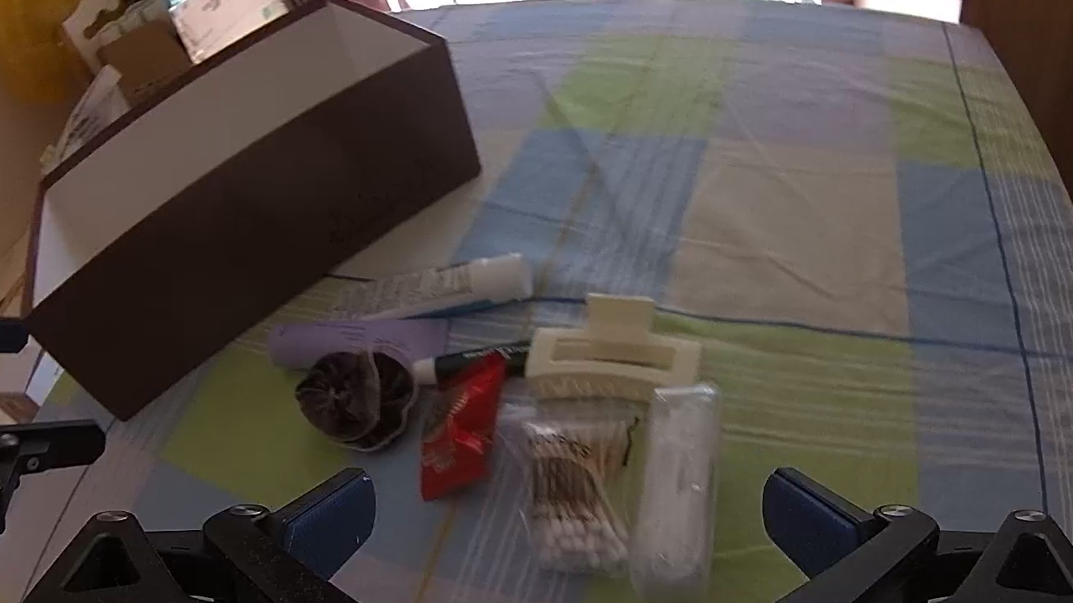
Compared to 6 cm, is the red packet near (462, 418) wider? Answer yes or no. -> no
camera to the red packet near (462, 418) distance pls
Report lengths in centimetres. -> approximately 28.9 cm
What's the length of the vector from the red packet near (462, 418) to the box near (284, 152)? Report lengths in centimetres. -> approximately 20.7 cm
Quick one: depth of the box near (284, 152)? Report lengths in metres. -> approximately 0.347 m
